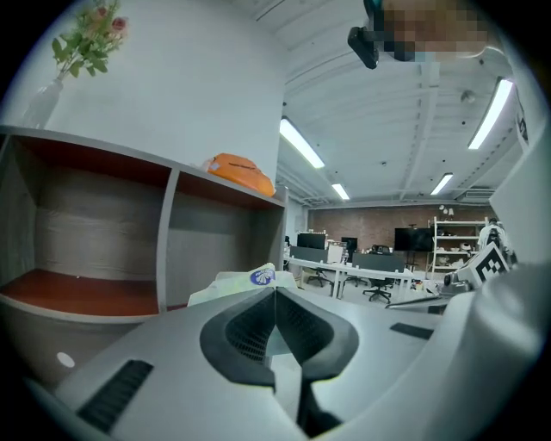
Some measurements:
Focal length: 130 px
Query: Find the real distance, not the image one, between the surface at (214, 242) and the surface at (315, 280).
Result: The 3D distance between the surface at (214, 242) and the surface at (315, 280) comes to 391cm.
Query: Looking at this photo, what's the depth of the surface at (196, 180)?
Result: The camera is separated from the surface at (196, 180) by 19cm.
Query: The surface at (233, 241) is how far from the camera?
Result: From the viewpoint of this photo, the surface at (233, 241) is 36cm away.
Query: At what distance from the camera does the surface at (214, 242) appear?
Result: Relative to the camera, the surface at (214, 242) sits at a depth of 32cm.
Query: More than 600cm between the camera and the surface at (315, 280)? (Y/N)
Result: N
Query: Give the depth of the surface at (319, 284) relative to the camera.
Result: From the look of it, the surface at (319, 284) is 325cm from the camera.
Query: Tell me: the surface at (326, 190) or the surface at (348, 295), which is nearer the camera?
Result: Measured from the camera, the closer of the surface at (326, 190) and the surface at (348, 295) is the surface at (348, 295).
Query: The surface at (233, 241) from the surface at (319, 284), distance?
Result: Straight-line distance, the surface at (233, 241) to the surface at (319, 284): 360cm.
